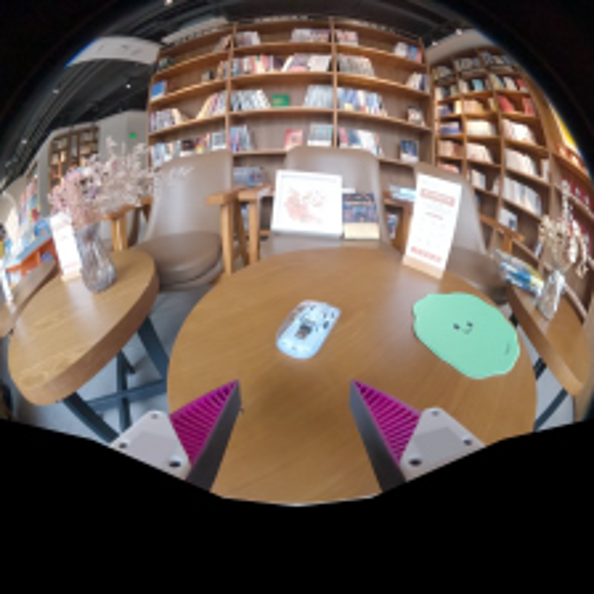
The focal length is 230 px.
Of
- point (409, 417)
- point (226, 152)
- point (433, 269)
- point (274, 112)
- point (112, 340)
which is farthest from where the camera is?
point (274, 112)

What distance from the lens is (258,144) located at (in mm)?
1786

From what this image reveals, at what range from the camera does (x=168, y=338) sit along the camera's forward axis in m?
1.03

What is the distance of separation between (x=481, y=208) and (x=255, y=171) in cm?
286.8

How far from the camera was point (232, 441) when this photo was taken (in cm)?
17.9

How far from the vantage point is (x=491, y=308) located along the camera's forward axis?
35.7 centimetres

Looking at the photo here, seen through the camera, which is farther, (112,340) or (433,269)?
(433,269)

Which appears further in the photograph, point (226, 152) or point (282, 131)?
point (282, 131)

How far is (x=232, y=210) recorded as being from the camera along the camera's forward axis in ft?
2.67

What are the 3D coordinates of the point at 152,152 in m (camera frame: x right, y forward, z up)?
(-1.375, 1.538, 1.363)

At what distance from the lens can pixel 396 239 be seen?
1.19m

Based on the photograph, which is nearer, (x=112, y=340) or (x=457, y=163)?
(x=112, y=340)

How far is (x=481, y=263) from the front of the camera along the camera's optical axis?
82.3 cm

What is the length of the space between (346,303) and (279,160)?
1.96m

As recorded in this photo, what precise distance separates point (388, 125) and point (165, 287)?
2.17 metres

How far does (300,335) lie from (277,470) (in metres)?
0.17

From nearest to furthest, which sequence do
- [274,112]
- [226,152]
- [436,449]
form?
[436,449]
[226,152]
[274,112]

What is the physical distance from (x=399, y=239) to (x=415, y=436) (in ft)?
4.14

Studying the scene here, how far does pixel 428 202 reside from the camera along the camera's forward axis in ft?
1.37

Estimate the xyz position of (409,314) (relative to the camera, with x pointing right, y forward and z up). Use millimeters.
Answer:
(184, 348, -30)

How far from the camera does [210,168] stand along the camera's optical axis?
96.5cm

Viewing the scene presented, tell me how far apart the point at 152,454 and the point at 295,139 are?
7.220ft

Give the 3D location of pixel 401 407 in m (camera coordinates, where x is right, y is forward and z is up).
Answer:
(0.058, 0.108, -0.061)
